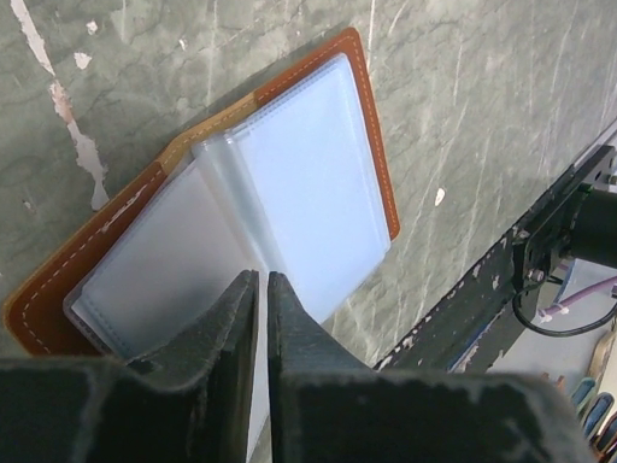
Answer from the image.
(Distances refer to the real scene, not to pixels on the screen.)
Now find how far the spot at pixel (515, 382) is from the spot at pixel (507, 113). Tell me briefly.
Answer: roughly 12.0 inches
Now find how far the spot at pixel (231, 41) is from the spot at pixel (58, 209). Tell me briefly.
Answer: roughly 2.9 inches
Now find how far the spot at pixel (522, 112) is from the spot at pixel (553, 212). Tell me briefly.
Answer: roughly 4.2 inches
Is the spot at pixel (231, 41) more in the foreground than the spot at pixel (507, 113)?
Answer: Yes.
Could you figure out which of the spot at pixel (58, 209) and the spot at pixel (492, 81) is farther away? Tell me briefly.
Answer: My answer is the spot at pixel (492, 81).
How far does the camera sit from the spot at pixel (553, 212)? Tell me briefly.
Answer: The spot at pixel (553, 212) sits about 15.3 inches away.
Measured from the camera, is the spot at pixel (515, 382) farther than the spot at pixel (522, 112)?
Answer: No.
